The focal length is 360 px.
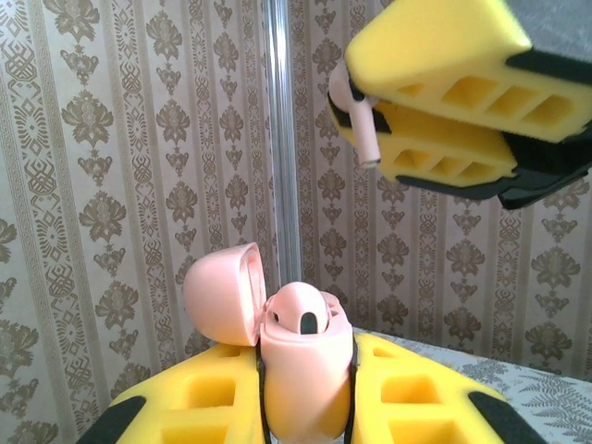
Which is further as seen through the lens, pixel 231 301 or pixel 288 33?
pixel 288 33

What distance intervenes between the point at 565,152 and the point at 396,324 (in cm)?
71.9

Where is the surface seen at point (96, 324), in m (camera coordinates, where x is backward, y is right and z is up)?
(-0.515, -0.292, -0.147)

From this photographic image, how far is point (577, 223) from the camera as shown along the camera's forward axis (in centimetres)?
57.5

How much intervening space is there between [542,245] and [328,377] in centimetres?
67.4

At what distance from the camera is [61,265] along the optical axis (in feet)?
1.547

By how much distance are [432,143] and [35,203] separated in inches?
19.52

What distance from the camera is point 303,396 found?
0.230 feet

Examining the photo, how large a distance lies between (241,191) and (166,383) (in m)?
0.703

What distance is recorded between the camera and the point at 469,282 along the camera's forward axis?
684 millimetres

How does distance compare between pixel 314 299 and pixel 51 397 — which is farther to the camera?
pixel 51 397

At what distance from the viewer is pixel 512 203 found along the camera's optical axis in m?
0.152

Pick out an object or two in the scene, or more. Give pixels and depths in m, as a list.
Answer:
- earbud (363,125): 0.096 m
- pink charging case (310,365): 0.070 m

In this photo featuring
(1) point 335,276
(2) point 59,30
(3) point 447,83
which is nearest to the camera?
(3) point 447,83

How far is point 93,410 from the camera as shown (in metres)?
0.518

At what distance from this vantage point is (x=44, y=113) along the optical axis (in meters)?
0.444

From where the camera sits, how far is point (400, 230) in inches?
29.15

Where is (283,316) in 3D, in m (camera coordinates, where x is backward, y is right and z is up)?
(-0.078, -0.003, -0.020)
